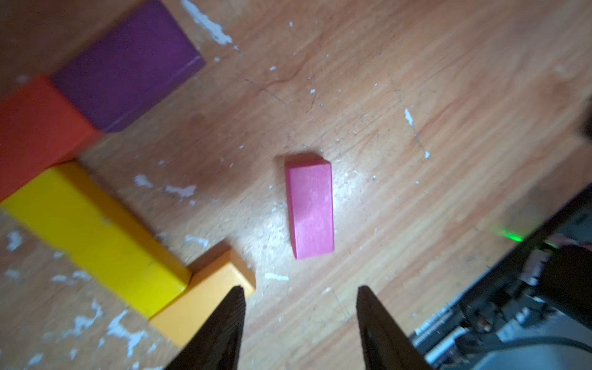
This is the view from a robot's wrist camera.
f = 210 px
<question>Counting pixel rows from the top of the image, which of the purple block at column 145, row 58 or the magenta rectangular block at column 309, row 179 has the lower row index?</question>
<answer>The purple block.</answer>
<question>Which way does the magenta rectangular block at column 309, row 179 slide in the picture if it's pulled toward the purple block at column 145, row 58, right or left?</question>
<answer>Left.</answer>
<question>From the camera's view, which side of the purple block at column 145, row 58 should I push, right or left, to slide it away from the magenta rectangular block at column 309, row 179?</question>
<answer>Right.</answer>
